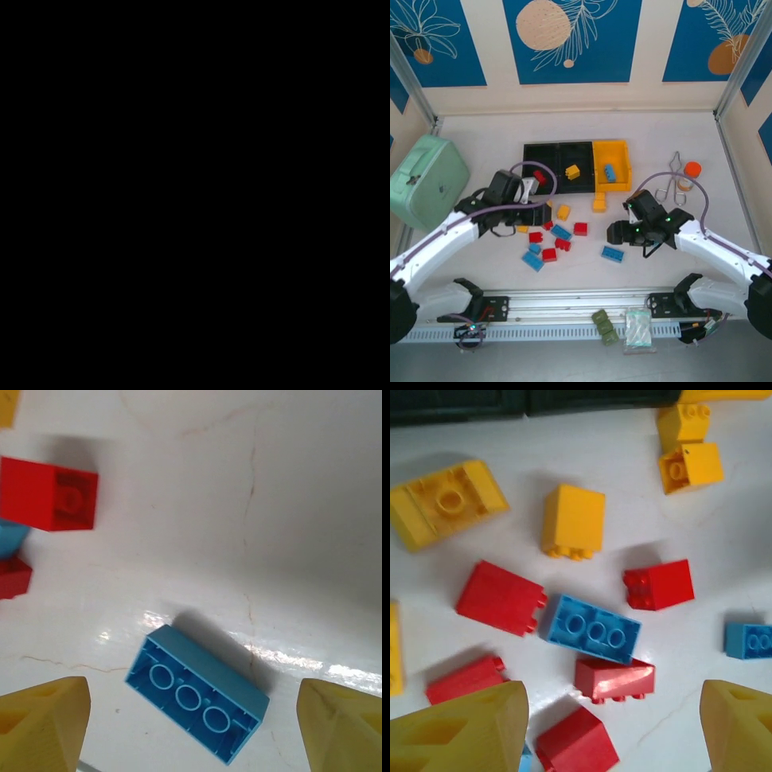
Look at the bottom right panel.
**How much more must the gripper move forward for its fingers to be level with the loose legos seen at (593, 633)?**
10.7 centimeters

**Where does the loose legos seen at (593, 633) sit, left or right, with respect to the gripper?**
left

